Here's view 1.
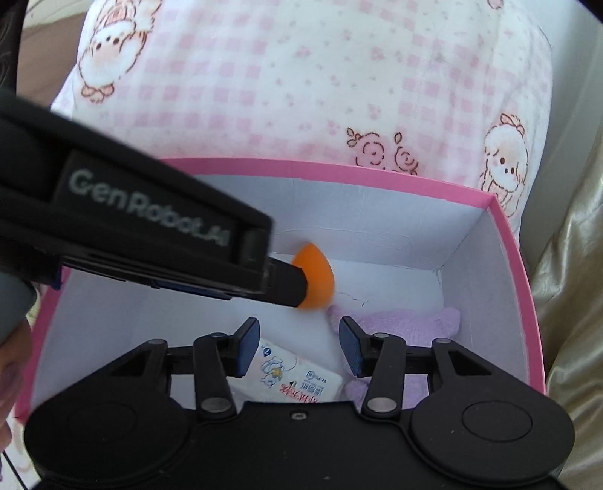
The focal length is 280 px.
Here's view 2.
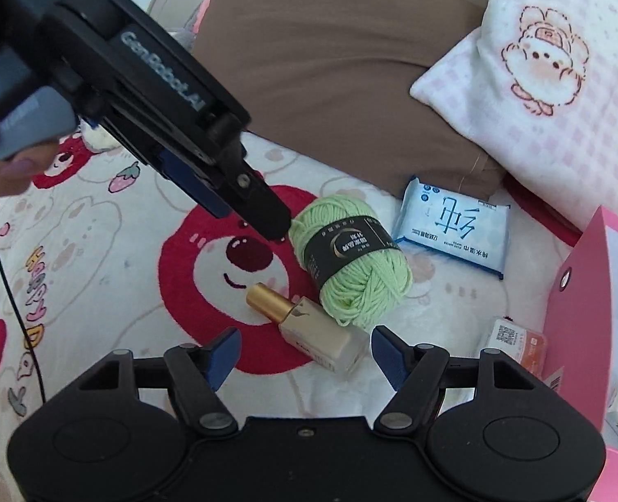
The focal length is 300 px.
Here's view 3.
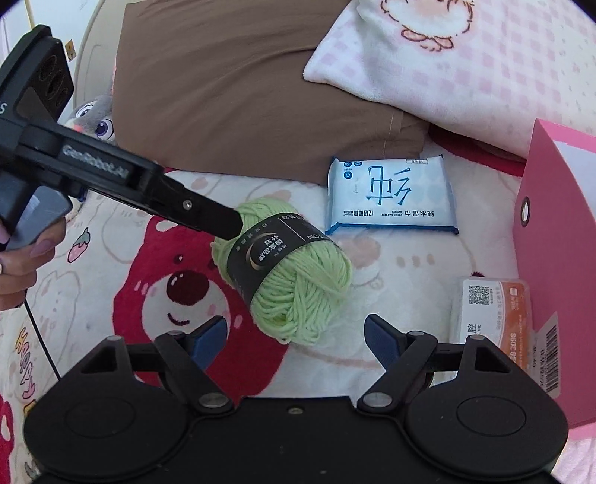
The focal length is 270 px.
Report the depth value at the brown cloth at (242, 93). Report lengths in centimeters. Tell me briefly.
Around 29.9cm.
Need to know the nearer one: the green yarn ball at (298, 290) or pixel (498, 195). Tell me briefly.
Pretty sure it's the green yarn ball at (298, 290).
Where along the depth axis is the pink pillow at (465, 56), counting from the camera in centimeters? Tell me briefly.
About 16.9cm from the camera.
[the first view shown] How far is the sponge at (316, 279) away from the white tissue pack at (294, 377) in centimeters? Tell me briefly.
Close to 7.4cm.
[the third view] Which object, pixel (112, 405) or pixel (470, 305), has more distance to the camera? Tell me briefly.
Pixel (470, 305) is deeper.
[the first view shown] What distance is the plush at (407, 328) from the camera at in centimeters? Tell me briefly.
About 18.9cm from the camera.
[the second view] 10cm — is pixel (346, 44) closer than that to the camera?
no
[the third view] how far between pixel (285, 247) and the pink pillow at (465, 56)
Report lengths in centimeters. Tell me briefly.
approx 24.6cm
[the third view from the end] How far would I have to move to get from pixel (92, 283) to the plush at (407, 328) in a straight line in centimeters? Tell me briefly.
I get 23.1cm.
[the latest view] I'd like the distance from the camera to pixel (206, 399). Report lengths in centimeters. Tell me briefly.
Depth: 5.7cm.
